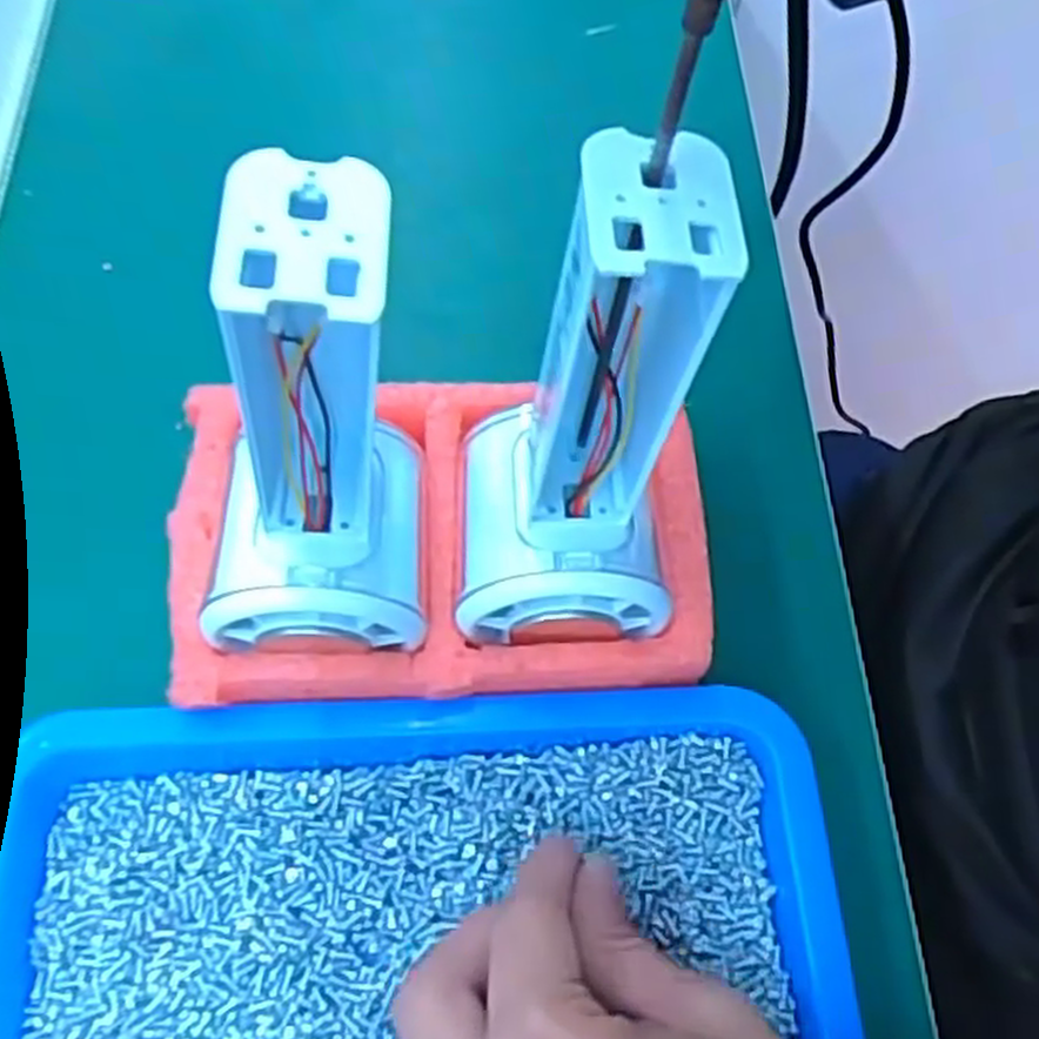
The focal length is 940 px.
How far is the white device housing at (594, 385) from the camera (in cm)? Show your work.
Opposite edges: (619, 126), (505, 644)
True size ≈ 12.2 cm
Size in the image = √((619 − 505)² + (644 − 126)²) = 530 px
Distance from the camera = focal length × true size / size in the image = 940 × 12.2 / 530 = 21.6 cm
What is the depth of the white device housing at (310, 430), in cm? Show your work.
Opposite edges: (314, 162), (314, 641)
True size ≈ 10.1 cm
Size in the image = 641 − 162 = 479 px
Distance from the camera = focal length × true size / size in the image = 940 × 10.1 / 479 = 19.8 cm
